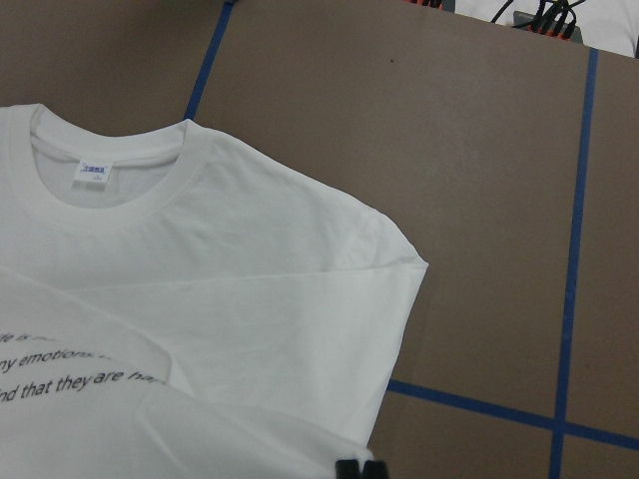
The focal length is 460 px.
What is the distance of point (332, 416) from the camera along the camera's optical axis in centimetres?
37.4

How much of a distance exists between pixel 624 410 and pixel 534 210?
19.7cm

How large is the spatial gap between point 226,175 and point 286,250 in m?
0.095

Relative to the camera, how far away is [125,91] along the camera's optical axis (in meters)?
0.464

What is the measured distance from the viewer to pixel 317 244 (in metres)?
0.433

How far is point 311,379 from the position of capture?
15.51 inches

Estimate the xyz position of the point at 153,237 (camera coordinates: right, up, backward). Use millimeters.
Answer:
(-154, 1, -425)

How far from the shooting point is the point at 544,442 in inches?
15.70

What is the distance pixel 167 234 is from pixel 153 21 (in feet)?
0.777

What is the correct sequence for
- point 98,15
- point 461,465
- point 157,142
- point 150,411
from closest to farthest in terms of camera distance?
point 150,411, point 461,465, point 157,142, point 98,15

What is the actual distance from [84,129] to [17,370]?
0.884ft

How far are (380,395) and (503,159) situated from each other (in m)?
0.266

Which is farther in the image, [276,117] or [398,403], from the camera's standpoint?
[276,117]

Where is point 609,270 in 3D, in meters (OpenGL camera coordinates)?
(0.279, -0.032, -0.445)

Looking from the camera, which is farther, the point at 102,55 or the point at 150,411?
the point at 102,55

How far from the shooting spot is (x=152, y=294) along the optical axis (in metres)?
0.409

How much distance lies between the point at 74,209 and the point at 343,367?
0.285 m

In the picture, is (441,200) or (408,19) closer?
(441,200)

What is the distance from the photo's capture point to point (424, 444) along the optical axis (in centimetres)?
39.2

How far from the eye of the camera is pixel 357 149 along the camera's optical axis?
1.520 ft

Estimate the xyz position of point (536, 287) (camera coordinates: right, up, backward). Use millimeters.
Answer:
(204, -47, -436)

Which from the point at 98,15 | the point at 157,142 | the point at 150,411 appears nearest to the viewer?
the point at 150,411

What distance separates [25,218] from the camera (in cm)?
42.2
